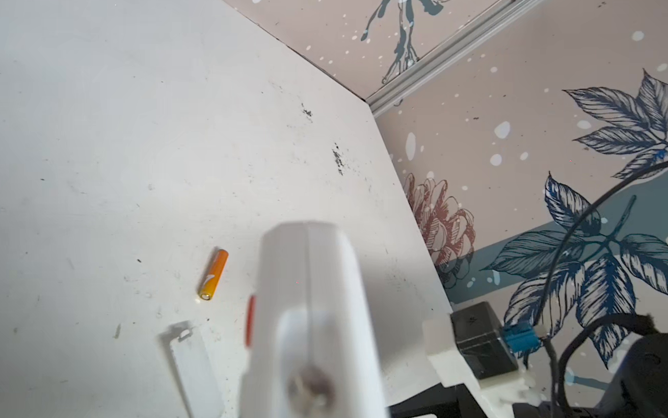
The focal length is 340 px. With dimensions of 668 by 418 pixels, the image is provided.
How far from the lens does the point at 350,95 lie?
31.39 inches

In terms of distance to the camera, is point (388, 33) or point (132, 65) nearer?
point (132, 65)

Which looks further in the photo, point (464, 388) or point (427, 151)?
point (427, 151)

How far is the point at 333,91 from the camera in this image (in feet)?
2.37

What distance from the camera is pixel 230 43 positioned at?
1.508ft

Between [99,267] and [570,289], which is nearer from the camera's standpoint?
[99,267]

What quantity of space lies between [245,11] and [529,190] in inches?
25.06

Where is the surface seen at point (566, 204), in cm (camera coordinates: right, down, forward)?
(44.1, -0.9, 71.0)

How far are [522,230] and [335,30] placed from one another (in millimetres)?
538

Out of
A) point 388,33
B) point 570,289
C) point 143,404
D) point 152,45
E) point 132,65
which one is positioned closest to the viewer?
point 143,404

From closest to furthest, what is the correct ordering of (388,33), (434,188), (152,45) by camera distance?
(152,45) < (388,33) < (434,188)

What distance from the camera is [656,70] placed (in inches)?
25.74

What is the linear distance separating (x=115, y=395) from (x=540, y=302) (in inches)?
29.59

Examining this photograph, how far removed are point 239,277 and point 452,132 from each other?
0.68 metres

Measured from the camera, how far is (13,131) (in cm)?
19.7

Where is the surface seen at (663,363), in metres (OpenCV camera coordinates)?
(0.176, 0.078, 0.206)

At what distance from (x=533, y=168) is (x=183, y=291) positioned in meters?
0.73

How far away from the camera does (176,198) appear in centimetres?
28.0

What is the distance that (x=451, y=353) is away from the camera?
22.0 cm

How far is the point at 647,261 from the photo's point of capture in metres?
0.64

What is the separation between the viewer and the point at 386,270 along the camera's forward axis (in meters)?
0.56

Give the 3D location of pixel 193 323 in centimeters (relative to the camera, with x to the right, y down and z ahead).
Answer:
(-10.6, 8.0, 24.9)

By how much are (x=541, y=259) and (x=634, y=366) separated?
0.57 metres
